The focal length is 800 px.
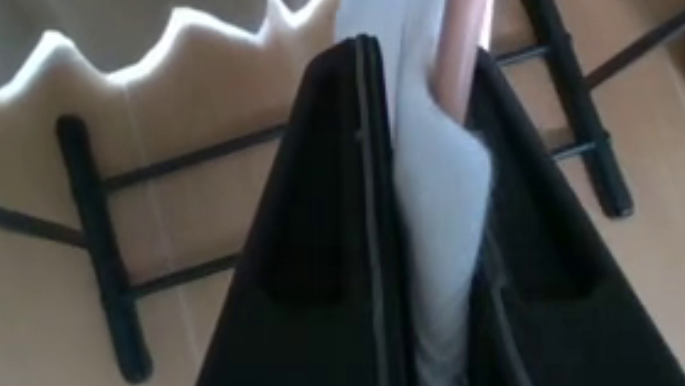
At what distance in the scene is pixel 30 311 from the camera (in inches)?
47.01

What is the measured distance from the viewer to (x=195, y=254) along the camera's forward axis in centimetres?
120.7

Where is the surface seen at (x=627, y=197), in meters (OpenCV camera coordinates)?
(0.429, 0.005, 1.216)

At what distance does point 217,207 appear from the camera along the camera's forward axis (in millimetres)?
1218

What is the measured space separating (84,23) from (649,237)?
2.900 feet

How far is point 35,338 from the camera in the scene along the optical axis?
1189 millimetres

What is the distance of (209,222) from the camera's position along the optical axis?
121.5 centimetres

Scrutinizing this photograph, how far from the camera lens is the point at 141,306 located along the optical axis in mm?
1196

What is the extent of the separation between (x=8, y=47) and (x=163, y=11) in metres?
0.223

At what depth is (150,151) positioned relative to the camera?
1225 millimetres

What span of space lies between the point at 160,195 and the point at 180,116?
12.5 cm

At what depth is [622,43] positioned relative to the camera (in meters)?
1.271

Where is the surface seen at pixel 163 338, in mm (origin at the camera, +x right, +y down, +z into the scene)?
(-261, 207, 1193)

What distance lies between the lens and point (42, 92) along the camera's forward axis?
1230 millimetres

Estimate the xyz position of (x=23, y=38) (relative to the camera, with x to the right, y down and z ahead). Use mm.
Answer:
(-454, -221, 1115)
